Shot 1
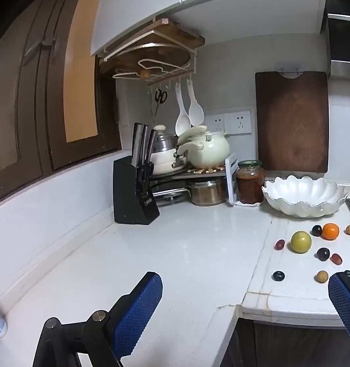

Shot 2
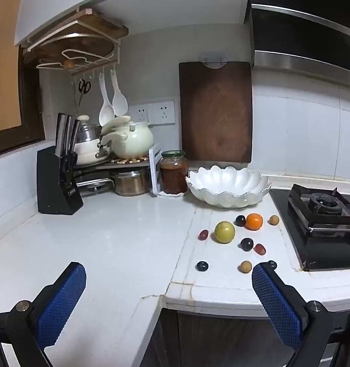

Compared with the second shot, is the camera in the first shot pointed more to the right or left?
Left.
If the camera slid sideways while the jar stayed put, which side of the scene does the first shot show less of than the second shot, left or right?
Right.
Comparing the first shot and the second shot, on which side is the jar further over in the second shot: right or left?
Left.
